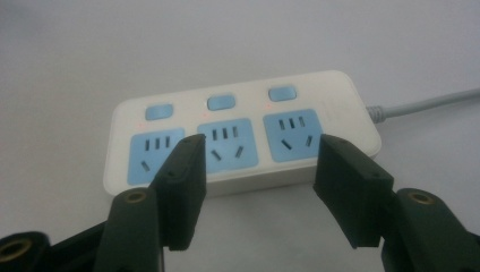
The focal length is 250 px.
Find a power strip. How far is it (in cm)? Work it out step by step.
Position in the image: (262, 119)
Edge pixels: (106, 156), (369, 119)
Size in pixels = sqrt((369 - 106)**2 + (156 - 119)**2) = 266 px
True size ~ 16.4 cm
Depth = focal length * true size / size in pixels = 250 * 16.4 / 266 = 15.4 cm
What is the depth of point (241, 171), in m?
0.139
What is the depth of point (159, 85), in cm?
21.6
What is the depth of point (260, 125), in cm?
15.5
